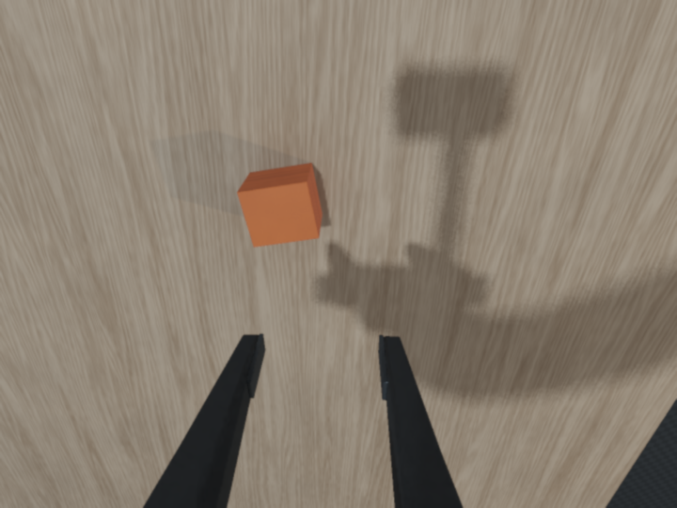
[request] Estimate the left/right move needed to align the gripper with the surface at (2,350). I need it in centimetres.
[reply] left 29.4
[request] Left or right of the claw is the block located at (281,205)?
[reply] left
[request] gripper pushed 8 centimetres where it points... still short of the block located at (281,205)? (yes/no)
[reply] Yes.
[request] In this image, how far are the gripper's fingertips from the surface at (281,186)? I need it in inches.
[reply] 4.4
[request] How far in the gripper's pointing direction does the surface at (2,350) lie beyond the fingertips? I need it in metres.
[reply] 0.138
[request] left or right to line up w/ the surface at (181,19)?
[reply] left
